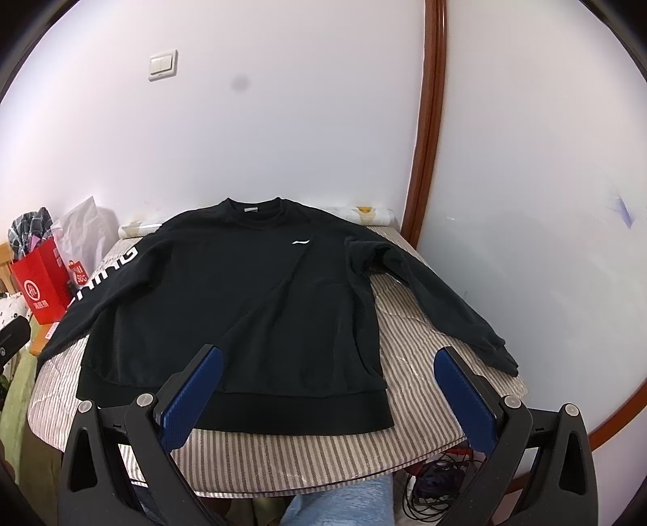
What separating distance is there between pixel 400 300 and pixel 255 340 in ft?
0.925

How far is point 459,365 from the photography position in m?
0.088

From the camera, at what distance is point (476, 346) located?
36.2cm

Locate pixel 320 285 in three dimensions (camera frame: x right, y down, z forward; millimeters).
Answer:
(-13, 17, 464)

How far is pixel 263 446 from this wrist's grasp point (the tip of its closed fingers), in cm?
19.8

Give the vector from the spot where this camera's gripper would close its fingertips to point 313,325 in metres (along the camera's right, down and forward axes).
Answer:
(-0.023, 0.038, 0.246)

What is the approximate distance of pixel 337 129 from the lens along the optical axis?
1.990 ft

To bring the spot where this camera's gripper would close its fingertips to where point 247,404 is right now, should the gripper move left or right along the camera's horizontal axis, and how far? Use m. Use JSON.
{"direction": "left", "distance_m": 0.097}

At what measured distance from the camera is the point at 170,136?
505 mm

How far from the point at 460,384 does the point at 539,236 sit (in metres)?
0.478

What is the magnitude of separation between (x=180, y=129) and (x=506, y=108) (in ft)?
2.653

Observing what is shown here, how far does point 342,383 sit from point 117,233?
2.699ft

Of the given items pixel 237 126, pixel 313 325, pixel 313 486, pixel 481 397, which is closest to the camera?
pixel 481 397

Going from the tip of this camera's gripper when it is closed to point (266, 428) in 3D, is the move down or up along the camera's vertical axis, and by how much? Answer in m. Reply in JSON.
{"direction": "down", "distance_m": 0.138}

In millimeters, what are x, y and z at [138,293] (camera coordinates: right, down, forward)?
(-370, 33, 385)

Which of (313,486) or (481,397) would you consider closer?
(481,397)

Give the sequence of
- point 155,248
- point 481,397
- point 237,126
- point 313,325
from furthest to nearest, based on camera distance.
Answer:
point 237,126
point 155,248
point 313,325
point 481,397

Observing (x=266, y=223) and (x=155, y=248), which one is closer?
(x=155, y=248)

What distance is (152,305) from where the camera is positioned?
0.369m

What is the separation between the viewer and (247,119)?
53.8 centimetres

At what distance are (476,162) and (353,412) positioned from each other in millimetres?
605

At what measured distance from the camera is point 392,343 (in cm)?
38.2

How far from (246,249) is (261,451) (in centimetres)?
45.1

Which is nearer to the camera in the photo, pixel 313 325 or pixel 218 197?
pixel 313 325

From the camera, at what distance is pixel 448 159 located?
23.42 inches

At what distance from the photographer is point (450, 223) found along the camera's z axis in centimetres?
64.4

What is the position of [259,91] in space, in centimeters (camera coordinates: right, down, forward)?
(-17.5, -47.7, 49.6)
